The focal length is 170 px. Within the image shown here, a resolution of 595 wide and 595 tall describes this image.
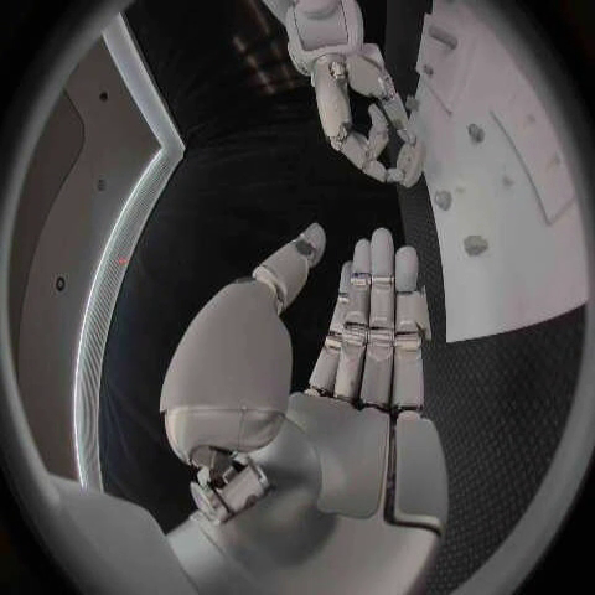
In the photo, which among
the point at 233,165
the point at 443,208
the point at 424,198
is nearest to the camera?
the point at 443,208

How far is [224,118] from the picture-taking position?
130.6 centimetres

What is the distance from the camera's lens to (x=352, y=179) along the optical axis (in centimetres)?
85.2

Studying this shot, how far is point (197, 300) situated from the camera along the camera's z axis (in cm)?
80.1

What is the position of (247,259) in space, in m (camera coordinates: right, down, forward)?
(-0.271, -0.158, 0.826)

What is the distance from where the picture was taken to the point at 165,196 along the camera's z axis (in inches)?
48.80

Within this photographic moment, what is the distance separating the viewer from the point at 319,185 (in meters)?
0.884

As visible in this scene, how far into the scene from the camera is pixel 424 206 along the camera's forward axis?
0.791ft

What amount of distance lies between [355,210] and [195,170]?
1.504 m

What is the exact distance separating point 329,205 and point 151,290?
122.8 centimetres

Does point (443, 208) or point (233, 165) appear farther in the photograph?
point (233, 165)

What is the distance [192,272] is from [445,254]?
3.565 feet

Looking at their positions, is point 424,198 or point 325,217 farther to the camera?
point 325,217

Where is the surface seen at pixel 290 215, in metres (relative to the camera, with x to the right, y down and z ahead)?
(-0.052, -0.357, 0.860)

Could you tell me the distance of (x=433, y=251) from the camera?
21.8 cm

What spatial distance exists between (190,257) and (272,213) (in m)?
0.558

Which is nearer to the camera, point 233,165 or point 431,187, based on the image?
point 431,187

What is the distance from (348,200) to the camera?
2.687 ft

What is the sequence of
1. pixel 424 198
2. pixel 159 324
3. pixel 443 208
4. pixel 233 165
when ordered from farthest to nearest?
pixel 233 165, pixel 159 324, pixel 424 198, pixel 443 208

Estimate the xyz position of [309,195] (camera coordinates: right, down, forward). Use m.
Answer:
(0.049, -0.463, 0.876)

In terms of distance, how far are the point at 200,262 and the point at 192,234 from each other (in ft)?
0.767

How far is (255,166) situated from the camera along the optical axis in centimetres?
104.9

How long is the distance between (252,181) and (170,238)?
2.311 feet
